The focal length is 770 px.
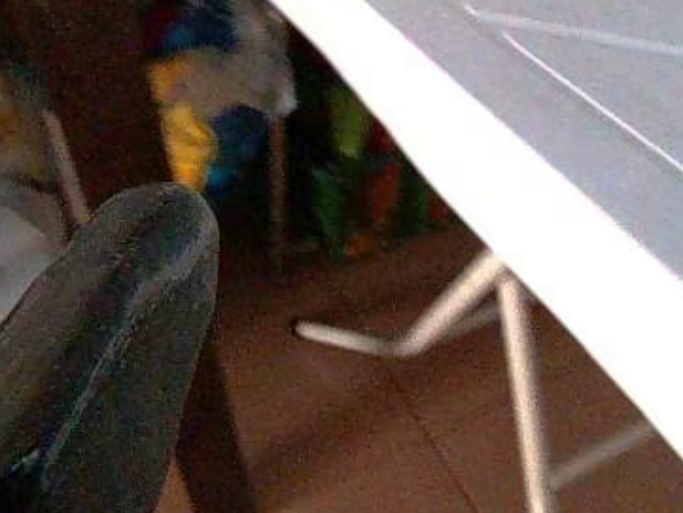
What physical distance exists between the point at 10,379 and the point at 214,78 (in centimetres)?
79.3

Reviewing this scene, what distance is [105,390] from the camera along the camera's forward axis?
6.9 centimetres

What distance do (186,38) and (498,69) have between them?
692 millimetres

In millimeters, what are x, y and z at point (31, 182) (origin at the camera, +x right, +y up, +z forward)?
(-368, 90, 941)

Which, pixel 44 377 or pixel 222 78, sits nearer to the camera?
pixel 44 377

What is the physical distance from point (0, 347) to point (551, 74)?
203mm

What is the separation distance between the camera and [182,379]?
0.093 metres

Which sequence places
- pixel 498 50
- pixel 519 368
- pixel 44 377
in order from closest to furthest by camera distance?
pixel 44 377
pixel 498 50
pixel 519 368

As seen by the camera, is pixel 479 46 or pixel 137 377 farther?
pixel 479 46

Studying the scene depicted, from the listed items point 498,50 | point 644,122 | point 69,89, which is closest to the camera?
point 644,122

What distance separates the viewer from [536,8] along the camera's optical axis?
10.52 inches

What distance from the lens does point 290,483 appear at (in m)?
0.944

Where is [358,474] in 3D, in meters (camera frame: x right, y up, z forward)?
(0.022, -0.259, 0.944)

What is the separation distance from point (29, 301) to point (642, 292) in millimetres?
143

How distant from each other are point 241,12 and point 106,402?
84.7cm

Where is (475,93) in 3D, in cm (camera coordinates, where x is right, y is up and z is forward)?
(4.1, 5.0, 22.9)

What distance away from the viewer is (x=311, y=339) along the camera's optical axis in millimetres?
1081

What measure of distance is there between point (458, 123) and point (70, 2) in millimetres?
286

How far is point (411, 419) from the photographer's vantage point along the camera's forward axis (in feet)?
3.237

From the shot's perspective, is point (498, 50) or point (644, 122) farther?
point (498, 50)

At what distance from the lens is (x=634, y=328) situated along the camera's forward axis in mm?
183

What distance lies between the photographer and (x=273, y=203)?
1077 mm

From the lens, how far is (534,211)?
0.210m
